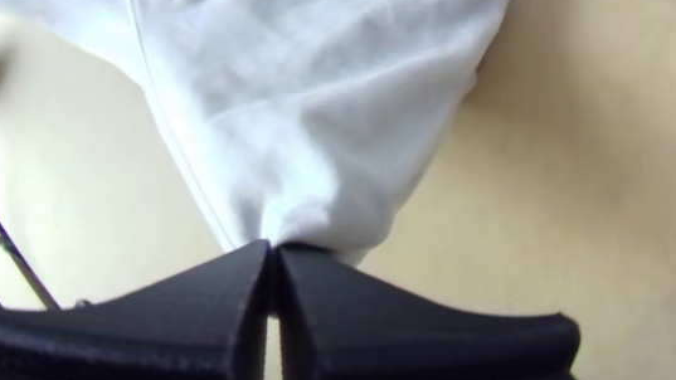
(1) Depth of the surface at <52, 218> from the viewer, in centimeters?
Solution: Roughly 32.8 cm.
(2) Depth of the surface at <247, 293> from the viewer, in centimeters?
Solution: Roughly 6.6 cm.
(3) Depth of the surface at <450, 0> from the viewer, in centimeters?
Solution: Roughly 16.8 cm.
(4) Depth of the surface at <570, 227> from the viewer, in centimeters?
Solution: Roughly 19.7 cm.
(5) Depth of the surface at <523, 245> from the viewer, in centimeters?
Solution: Roughly 20.6 cm.
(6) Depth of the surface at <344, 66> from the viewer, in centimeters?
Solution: Roughly 17.1 cm.
